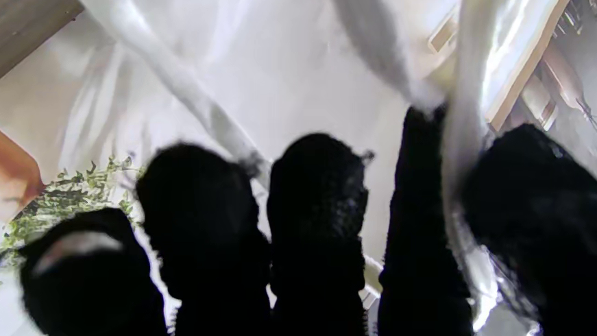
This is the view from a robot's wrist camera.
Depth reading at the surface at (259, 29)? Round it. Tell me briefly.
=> 51 cm or so.
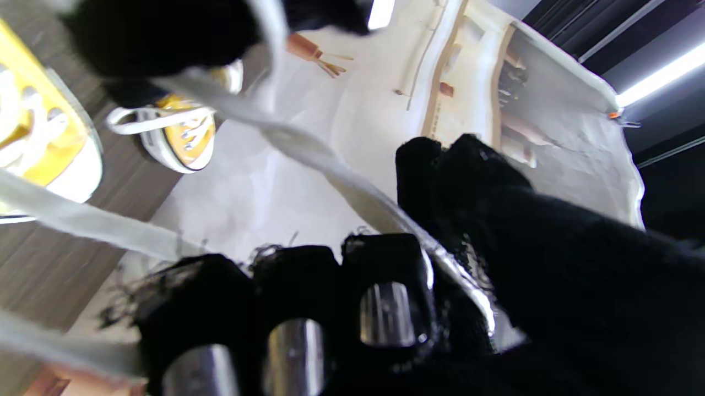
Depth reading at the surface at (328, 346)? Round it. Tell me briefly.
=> 7 cm or so.
